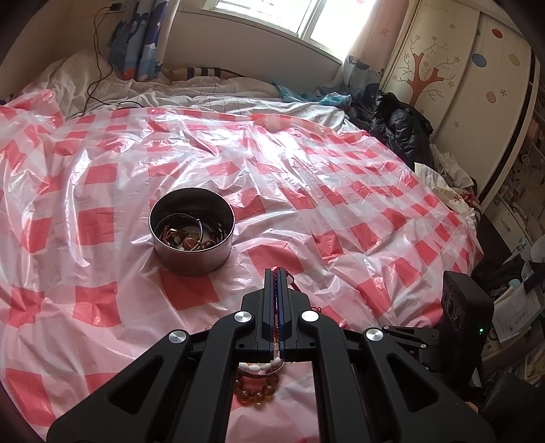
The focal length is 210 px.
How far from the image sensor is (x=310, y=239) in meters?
0.29

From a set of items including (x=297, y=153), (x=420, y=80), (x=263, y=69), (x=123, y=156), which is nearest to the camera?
(x=123, y=156)

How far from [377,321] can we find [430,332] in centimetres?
7.3

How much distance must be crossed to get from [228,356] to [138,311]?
0.15 meters

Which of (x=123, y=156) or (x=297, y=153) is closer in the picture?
(x=123, y=156)

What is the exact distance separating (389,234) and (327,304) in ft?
0.80

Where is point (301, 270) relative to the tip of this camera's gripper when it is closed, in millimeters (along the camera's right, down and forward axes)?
(39, 26, 125)

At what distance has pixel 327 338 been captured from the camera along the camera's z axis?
0.210 feet

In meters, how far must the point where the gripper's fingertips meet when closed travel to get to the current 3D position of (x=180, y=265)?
0.12

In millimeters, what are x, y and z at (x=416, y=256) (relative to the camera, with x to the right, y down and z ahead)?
(282, 66, 333)

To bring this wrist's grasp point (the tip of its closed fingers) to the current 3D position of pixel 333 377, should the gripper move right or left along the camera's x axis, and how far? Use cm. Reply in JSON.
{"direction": "right", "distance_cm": 1.8}

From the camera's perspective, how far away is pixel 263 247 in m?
0.27

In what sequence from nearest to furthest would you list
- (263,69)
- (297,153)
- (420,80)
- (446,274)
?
(446,274), (297,153), (263,69), (420,80)

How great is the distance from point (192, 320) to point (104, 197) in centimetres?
20.8

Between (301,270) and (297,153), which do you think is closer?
(301,270)

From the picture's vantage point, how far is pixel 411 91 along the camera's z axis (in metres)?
1.18

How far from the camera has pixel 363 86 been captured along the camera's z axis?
1.09 metres

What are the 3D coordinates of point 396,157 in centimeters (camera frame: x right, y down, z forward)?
(51.5, -26.4, 72.2)

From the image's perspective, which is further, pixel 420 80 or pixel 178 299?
pixel 420 80

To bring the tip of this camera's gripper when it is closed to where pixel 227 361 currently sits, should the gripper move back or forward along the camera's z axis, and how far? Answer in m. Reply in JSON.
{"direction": "back", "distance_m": 0.076}

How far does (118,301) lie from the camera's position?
153mm

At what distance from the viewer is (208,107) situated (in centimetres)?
62.9

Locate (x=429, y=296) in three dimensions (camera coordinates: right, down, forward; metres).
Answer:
(0.266, 0.126, 0.262)

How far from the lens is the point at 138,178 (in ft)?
0.90

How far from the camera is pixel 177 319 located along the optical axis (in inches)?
6.54

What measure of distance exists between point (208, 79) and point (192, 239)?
0.88 meters

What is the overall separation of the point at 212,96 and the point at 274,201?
2.001ft
